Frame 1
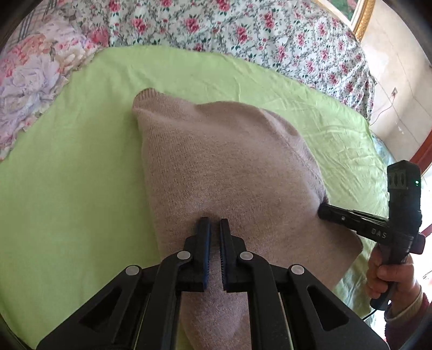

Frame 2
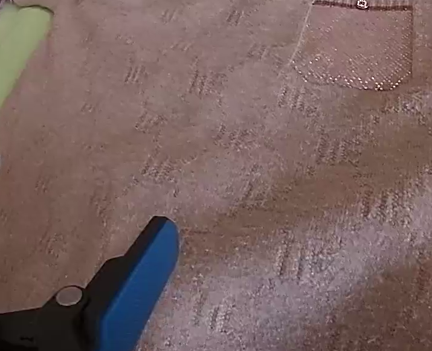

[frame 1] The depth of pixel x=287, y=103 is 39.8cm.
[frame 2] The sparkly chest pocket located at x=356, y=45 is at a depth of 21.7cm.
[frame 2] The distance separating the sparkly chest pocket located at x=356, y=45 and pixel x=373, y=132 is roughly 6.8cm.
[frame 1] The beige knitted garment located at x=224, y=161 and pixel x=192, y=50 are 41.9cm apart.
